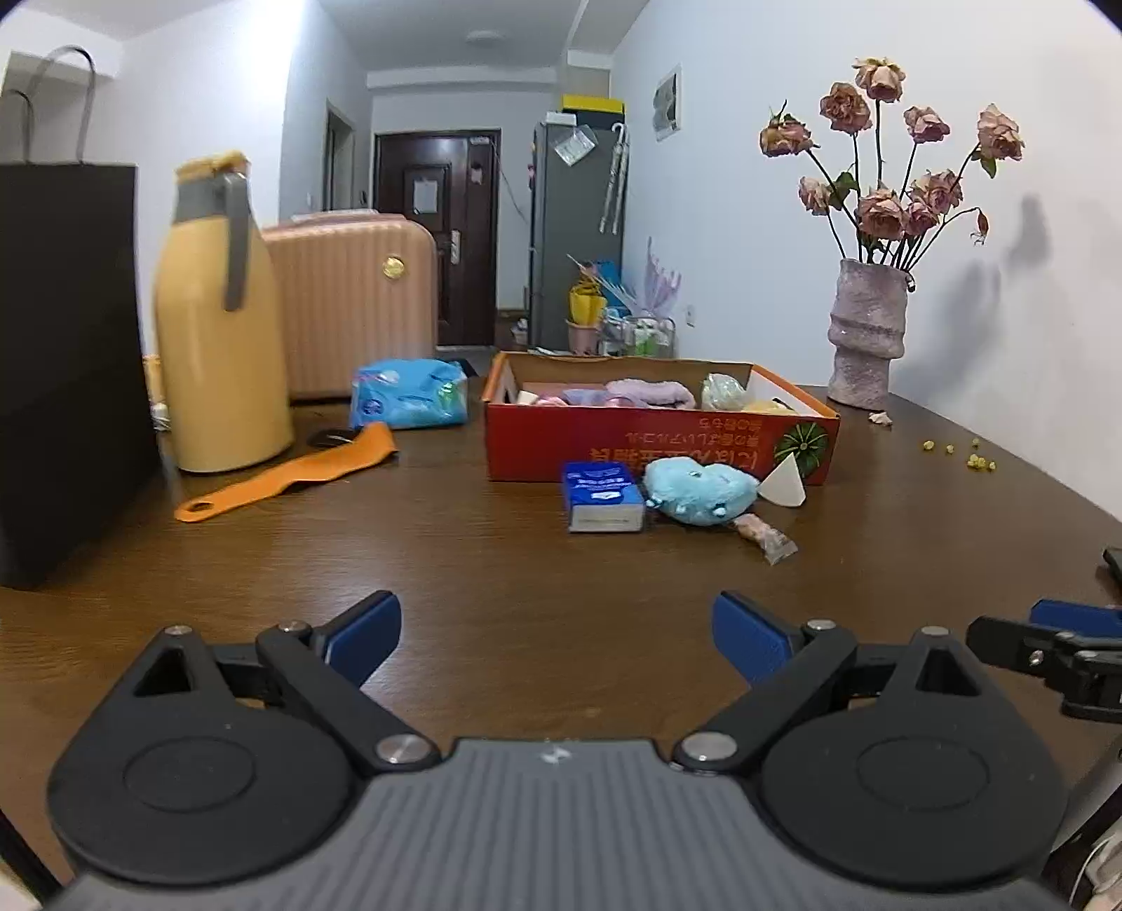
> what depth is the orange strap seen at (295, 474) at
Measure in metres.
0.434 metres.
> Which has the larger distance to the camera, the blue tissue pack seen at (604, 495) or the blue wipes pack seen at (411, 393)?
The blue wipes pack.
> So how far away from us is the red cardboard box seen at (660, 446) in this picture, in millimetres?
438 millimetres.
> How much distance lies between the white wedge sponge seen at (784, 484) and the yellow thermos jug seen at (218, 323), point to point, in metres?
0.523 metres.
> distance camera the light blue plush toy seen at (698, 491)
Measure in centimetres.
37.2 centimetres.
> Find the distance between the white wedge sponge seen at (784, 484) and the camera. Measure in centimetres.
42.2 centimetres.
